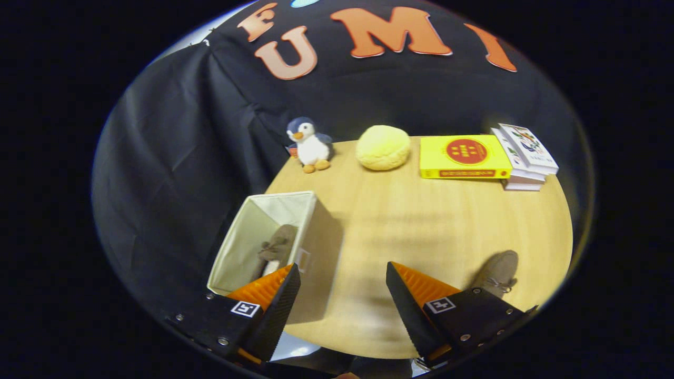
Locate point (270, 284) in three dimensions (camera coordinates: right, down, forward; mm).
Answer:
(-50, 72, 101)

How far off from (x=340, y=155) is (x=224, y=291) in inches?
24.96

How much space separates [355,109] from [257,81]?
23.00 inches

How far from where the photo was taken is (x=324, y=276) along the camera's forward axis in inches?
11.97

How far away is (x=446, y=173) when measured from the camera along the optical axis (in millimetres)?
398

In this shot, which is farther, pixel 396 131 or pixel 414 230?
pixel 396 131

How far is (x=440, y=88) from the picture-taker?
0.408 metres

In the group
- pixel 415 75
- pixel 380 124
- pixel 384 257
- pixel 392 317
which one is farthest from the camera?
pixel 380 124

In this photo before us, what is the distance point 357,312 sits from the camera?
270mm

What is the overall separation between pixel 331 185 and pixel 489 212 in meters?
0.480

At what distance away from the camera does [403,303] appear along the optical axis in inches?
3.44

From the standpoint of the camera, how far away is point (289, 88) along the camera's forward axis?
0.644 metres

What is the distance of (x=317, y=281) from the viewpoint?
10.92 inches

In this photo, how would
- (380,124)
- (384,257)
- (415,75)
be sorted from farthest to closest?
1. (380,124)
2. (415,75)
3. (384,257)

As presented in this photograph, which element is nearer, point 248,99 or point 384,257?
point 384,257

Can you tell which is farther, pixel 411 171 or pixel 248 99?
pixel 248 99

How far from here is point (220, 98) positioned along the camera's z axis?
63.9 cm

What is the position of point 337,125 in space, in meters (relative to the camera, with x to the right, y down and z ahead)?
(-0.017, -0.383, 0.746)

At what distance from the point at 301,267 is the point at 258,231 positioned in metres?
0.229

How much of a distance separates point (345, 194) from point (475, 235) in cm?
38.0

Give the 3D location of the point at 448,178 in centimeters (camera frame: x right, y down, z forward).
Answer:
(29.1, -5.7, 40.3)

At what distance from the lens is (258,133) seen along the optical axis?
2.870 feet

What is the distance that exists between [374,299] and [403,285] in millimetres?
248
